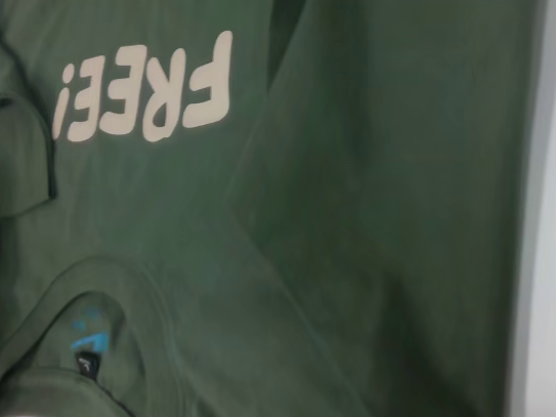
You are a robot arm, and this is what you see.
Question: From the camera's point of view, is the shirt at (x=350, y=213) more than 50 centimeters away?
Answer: No

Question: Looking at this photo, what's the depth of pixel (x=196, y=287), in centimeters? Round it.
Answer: Roughly 30 centimeters

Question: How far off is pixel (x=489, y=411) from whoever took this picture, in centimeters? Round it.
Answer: Roughly 20 centimeters

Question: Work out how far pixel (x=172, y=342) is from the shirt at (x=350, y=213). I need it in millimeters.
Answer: Roughly 120 millimeters

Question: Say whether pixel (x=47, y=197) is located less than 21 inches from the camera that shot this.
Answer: Yes

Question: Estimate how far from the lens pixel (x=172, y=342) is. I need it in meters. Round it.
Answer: Roughly 0.30 meters

